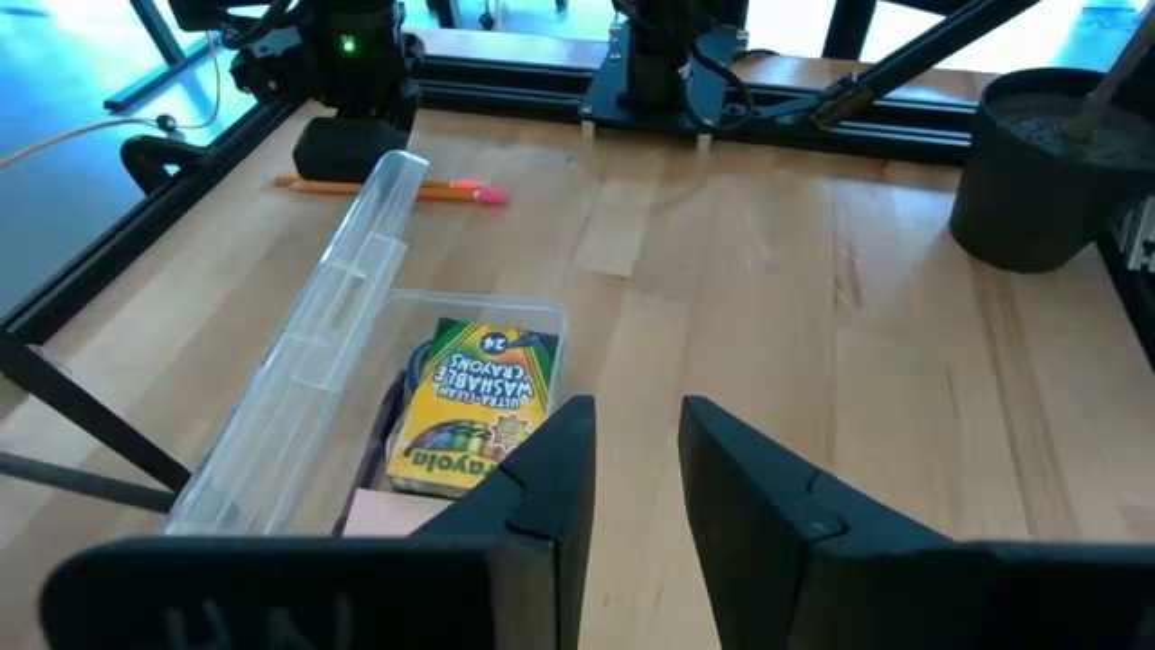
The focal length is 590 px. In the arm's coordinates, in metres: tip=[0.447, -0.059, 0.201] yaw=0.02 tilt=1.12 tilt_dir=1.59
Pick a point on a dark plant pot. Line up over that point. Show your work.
Dark plant pot: pixel (1040, 201)
Spot straight below the gripper: below the image
Gap right in the image ≈ 0.276 m
Gap up in the image ≈ 0.249 m
Image right, in the arm's axes = (cos(yaw), sin(yaw)) = (cos(0.02), sin(0.02)) = (1.000, 0.020)
Image up, in the arm's axes = (-sin(yaw), cos(yaw)) = (-0.020, 1.000)
Move = gap right * image right + gap up * image up = 0.276 * (1.000, 0.020) + 0.249 * (-0.020, 1.000) = (0.271, 0.255) m
Target = tip + move = (0.447, -0.059) + (0.271, 0.255) = (0.718, 0.196) m
Length of the move = sqrt(0.271^2 + 0.255^2) = 0.372 m
Lined up before moving (within 0.02 m)? 0.372 >= 0.02, so no
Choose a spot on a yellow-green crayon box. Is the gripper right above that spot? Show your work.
Yellow-green crayon box: pixel (479, 407)
Spot straight below the gripper: below the image
Gap right in the image ≈ -0.065 m
Gap up in the image ≈ 0.121 m
Image right, in the arm's axes = (cos(yaw), sin(yaw)) = (cos(0.02), sin(0.02)) = (1.000, 0.020)
Image up, in the arm's axes = (-sin(yaw), cos(yaw)) = (-0.020, 1.000)
Move = gap right * image right + gap up * image up = -0.065 * (1.000, 0.020) + 0.121 * (-0.020, 1.000) = (-0.067, 0.120) m
Target = tip + move = (0.447, -0.059) + (-0.067, 0.120) = (0.380, 0.061) m
Length of the move = sqrt((-0.067)^2 + 0.120^2) = 0.137 m
Lined up (within 0.02 m)? 0.137 >= 0.02, so no
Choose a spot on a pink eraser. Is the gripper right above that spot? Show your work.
Pink eraser: pixel (491, 195)
Spot straight below the gripper: below the image
Gap right in the image ≈ -0.087 m
Gap up in the image ≈ 0.353 m
Image right, in the arm's axes = (cos(yaw), sin(yaw)) = (cos(0.02), sin(0.02)) = (1.000, 0.020)
Image up, in the arm's axes = (-sin(yaw), cos(yaw)) = (-0.020, 1.000)
Move = gap right * image right + gap up * image up = -0.087 * (1.000, 0.020) + 0.353 * (-0.020, 1.000) = (-0.094, 0.351) m
Target = tip + move = (0.447, -0.059) + (-0.094, 0.351) = (0.353, 0.292) m
Length of the move = sqrt((-0.094)^2 + 0.351^2) = 0.363 m
Lined up (within 0.02 m)? 0.363 >= 0.02, so no
